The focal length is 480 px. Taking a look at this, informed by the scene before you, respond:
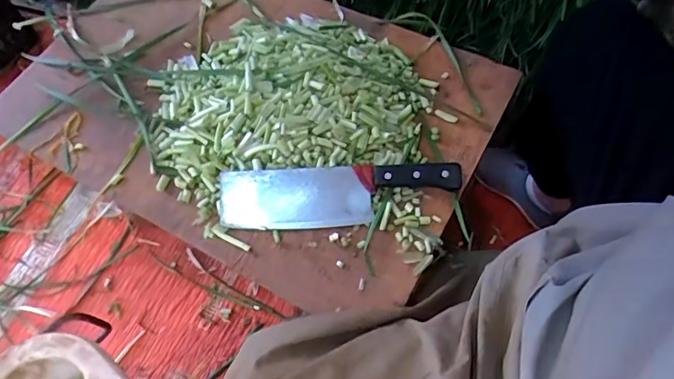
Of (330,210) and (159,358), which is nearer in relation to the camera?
(330,210)

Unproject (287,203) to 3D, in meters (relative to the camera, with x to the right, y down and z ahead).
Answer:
(-0.057, 0.016, 0.547)

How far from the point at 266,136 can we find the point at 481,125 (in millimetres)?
257

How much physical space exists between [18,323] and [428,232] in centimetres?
74.8

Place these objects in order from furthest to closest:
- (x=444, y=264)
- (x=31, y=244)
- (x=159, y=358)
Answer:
(x=31, y=244)
(x=159, y=358)
(x=444, y=264)

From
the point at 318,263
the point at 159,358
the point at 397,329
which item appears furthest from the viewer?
the point at 159,358

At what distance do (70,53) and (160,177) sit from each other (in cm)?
27.2

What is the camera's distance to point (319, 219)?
1.795ft

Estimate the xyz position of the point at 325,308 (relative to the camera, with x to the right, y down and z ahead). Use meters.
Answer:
(-0.012, 0.128, 0.514)

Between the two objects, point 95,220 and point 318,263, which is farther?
point 95,220

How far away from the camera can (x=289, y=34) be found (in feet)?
2.071

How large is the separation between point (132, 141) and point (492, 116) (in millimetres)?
450

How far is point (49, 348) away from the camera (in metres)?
0.480

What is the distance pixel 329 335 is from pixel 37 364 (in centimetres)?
30.5

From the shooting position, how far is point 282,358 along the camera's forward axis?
1.433ft

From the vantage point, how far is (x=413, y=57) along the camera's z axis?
0.621 m

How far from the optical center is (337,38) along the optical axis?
24.46 inches

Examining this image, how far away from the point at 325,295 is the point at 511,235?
1.582 ft

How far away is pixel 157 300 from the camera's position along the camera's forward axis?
2.819 feet

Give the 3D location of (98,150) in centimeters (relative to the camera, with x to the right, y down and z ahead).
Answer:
(-30.5, -4.9, 61.5)

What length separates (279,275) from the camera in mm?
527

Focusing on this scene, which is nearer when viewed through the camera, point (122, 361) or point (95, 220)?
point (122, 361)

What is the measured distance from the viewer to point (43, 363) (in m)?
0.500
